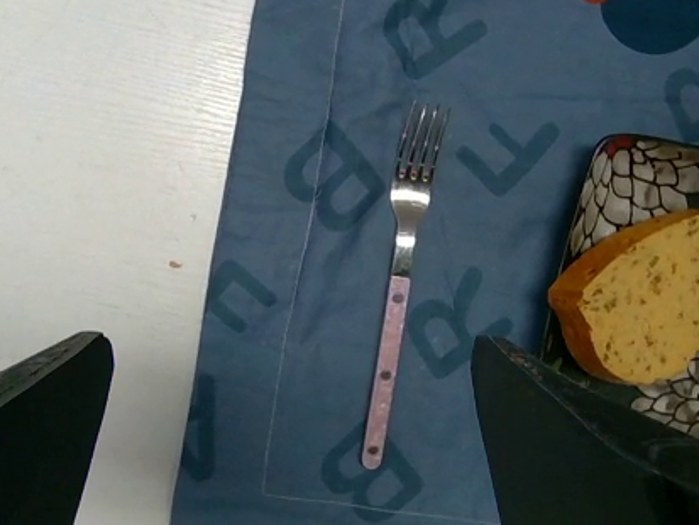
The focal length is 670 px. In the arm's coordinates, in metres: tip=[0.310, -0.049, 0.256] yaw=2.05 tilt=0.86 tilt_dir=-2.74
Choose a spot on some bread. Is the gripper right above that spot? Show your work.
Bread: at (654, 295)
Where the gripper would land: (268, 293)
Gap right in the image ~ 0.210 m
Gap up in the image ~ 0.000 m
Image right, in the arm's axes = (cos(yaw), sin(yaw)) = (cos(2.05), sin(2.05)) = (-0.461, 0.887)
Image up, in the arm's axes = (-sin(yaw), cos(yaw)) = (-0.887, -0.461)
Move = gap right * image right + gap up * image up = 0.210 * (-0.461, 0.887) + 0.000 * (-0.887, -0.461) = (-0.097, 0.186) m
Goal = tip + move = (0.310, -0.049) + (-0.097, 0.186) = (0.213, 0.137) m
Length of the move = sqrt((-0.097)**2 + 0.186**2) = 0.210 m
Lined up (within 0.02 m)? 0.210 >= 0.02, so no
